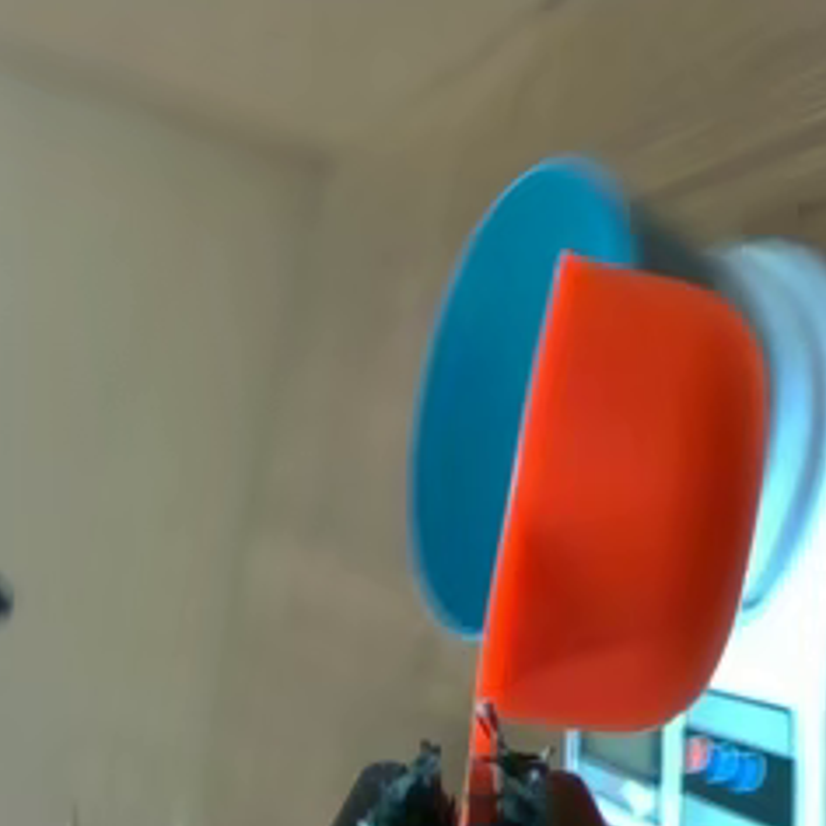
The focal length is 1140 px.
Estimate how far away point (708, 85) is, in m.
0.515
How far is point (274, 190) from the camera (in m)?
1.112
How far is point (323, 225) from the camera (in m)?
1.104
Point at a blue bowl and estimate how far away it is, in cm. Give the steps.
Location: (561, 211)
Edges: (417, 571), (590, 162)
Apparent size = sqrt((590 - 417)**2 + (571 - 162)**2) = 444 px
Actual size ~ 16.5 cm
Distance from the camera = focal length * actual size / apparent size = 1140 * 16.5 / 444 = 42.4 cm
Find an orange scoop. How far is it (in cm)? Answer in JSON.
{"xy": [614, 593], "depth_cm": 12.7}
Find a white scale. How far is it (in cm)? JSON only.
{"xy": [722, 785], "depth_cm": 37.7}
